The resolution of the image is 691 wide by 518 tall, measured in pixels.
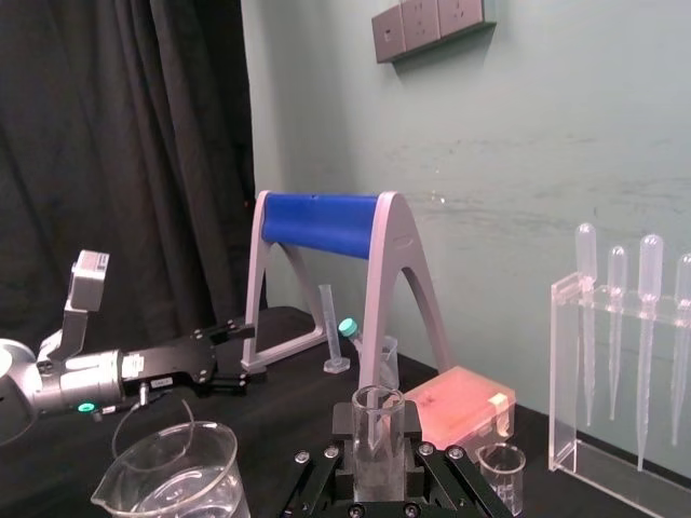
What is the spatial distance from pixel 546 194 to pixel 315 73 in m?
0.694

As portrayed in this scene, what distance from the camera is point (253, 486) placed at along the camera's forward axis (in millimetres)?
438

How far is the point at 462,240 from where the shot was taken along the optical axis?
0.854 m

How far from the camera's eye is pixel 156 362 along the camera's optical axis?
1.512ft

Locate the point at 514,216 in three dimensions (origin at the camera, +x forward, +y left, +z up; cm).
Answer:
(74.7, -29.0, 8.7)

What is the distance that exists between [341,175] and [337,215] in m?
0.645

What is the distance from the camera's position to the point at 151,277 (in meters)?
1.184

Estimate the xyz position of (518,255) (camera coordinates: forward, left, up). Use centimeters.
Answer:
(76.0, -30.3, 1.9)

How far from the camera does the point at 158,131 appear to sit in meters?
1.041

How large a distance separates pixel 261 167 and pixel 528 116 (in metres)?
1.000

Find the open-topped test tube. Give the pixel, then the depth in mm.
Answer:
[378,437], 145 mm

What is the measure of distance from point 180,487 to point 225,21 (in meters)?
1.176

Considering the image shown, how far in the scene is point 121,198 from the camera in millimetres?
1140

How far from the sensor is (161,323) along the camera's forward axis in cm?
122.0

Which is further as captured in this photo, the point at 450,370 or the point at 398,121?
the point at 398,121

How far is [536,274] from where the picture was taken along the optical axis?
74.2cm

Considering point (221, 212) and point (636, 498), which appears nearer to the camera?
point (636, 498)
